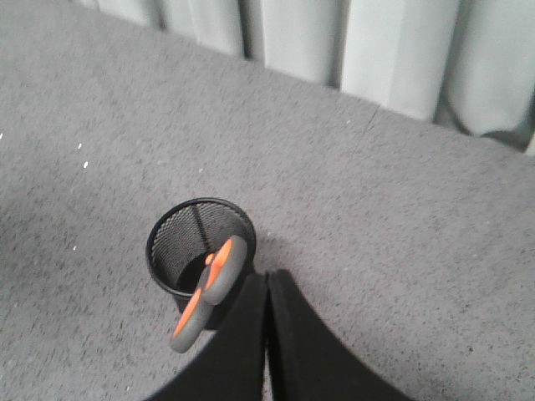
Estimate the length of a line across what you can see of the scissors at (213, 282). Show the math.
Actual span ≈ 7.7 cm
Endpoints: (179, 351), (237, 236)
Span in pixels = √((237 − 179)² + (351 − 236)²) = 129 px
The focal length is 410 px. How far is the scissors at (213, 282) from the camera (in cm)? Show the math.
Depth = focal length × actual span ÷ span in pixels = 410 × 7.7 ÷ 129 = 24.5 cm
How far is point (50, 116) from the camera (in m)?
0.55
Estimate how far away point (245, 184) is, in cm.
47.8
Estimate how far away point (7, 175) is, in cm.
49.5
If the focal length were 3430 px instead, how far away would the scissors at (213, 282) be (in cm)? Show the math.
Depth = focal length × actual span ÷ span in pixels = 3430 × 7.7 ÷ 129 = 204.7 cm
